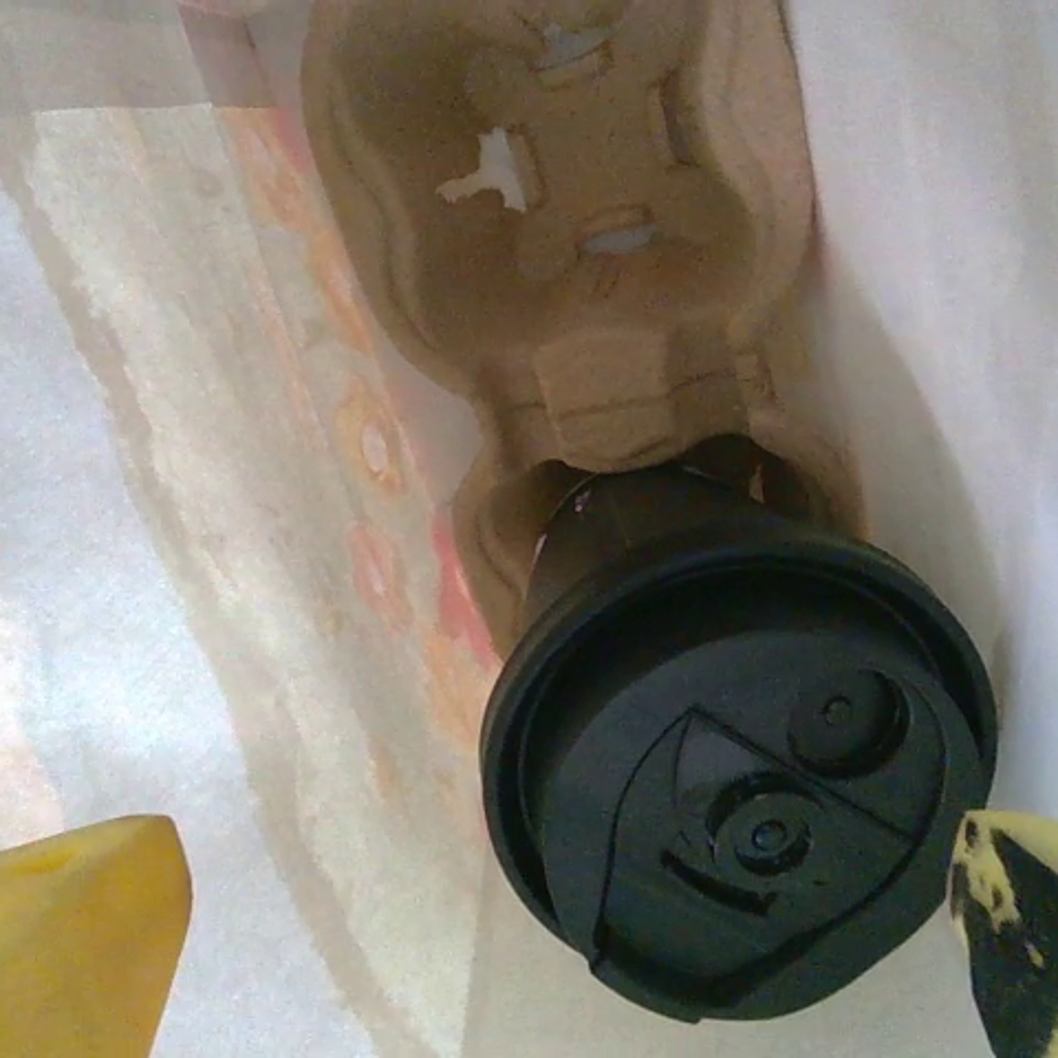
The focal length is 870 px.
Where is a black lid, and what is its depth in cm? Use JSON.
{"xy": [737, 737], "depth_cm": 13.0}
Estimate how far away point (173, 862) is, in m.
0.090
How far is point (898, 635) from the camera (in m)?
0.132
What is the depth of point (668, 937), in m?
0.143
